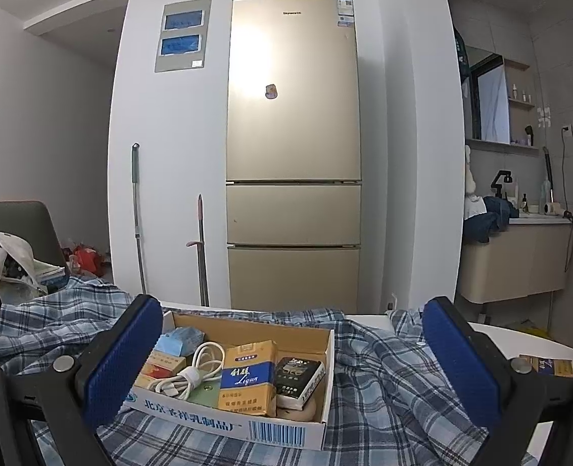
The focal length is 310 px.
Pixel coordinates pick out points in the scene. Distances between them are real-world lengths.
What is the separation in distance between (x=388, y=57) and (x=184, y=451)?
1.84m

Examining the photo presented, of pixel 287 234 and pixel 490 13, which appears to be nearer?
pixel 287 234

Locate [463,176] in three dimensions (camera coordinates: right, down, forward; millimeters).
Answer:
(785, -238, 1199)

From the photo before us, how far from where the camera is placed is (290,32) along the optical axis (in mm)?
1071

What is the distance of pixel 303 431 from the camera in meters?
0.23

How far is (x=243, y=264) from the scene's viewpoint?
48.62 inches

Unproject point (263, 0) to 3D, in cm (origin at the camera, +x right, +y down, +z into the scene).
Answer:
(-10.2, -98.1, 104.9)

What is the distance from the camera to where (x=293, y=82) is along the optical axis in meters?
1.11

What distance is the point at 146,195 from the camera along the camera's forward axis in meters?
1.73

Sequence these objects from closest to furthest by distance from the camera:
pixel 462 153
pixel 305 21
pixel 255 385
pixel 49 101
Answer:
pixel 255 385 < pixel 305 21 < pixel 462 153 < pixel 49 101

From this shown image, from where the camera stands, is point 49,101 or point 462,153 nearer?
point 462,153

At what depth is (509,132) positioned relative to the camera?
59.72 inches

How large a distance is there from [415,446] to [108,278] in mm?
3073

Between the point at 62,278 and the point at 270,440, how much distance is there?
61.1 cm

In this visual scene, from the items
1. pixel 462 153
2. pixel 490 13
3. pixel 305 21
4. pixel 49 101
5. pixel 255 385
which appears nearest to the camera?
pixel 255 385

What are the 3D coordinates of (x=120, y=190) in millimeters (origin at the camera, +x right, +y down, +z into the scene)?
(-1041, -250, 1736)

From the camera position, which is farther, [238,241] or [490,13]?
[490,13]

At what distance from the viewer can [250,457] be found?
22.2cm

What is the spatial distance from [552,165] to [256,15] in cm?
200.9

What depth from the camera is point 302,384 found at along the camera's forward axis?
27.9 centimetres

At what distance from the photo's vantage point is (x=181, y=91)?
5.320 ft

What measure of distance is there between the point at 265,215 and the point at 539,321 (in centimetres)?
204.0

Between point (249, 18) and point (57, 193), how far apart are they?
8.795 ft
